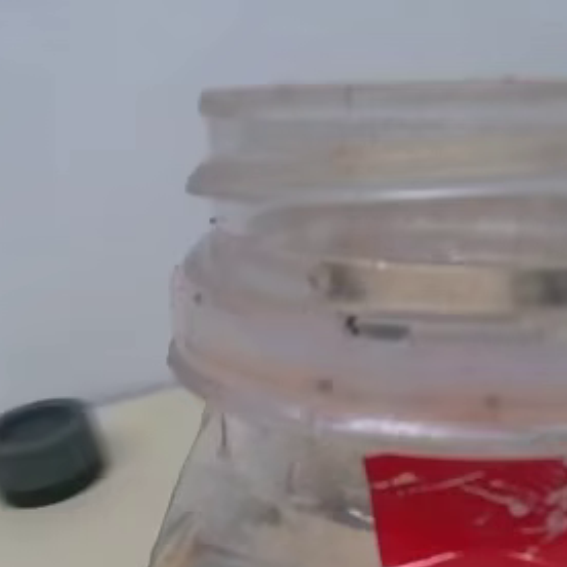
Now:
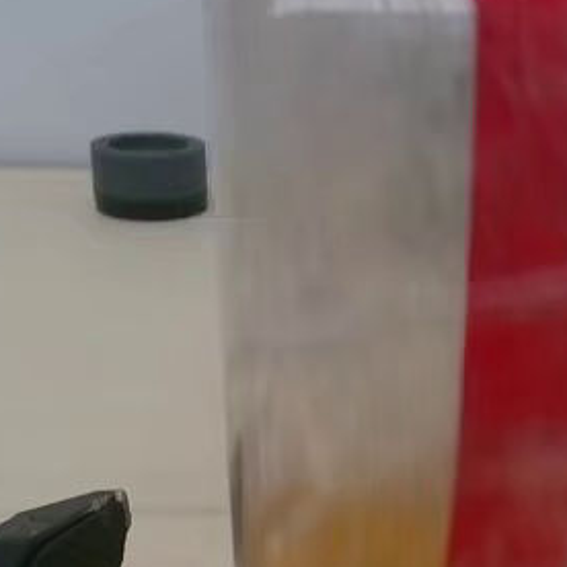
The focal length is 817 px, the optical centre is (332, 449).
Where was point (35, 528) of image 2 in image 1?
on the gripper
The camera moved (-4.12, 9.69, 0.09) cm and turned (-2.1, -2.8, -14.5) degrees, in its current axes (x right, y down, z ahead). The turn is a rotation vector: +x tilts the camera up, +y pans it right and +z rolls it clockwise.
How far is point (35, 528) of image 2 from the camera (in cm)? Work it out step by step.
In image 1: it moves with the camera, so can't triangulate
Depth by eye ≈ 7.7 cm
